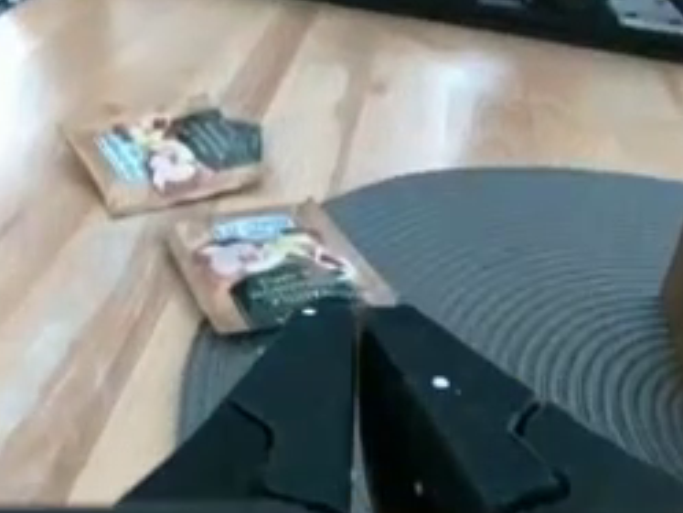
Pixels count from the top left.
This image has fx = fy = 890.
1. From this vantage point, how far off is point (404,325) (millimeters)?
97 millimeters
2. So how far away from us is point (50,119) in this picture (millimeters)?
414 millimeters
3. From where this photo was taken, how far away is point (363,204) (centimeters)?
38.9 centimeters
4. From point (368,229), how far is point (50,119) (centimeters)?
16.6 centimeters
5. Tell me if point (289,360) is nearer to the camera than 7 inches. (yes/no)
yes
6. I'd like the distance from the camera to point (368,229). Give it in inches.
14.6 inches
